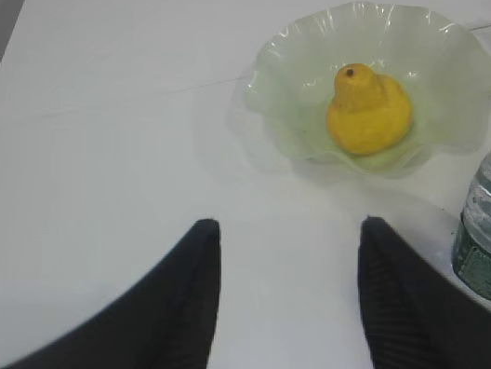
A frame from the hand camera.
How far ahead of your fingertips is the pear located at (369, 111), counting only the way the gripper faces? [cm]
Approximately 25.5 centimetres.
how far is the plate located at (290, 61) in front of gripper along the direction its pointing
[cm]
About 35.9 centimetres along the axis.
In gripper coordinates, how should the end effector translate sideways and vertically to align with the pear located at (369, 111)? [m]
It's 0.069 metres to the right and 0.047 metres down in the gripper's frame.
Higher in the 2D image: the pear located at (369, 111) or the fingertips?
The pear located at (369, 111) is higher in the 2D image.
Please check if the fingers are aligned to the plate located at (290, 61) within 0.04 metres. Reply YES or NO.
YES
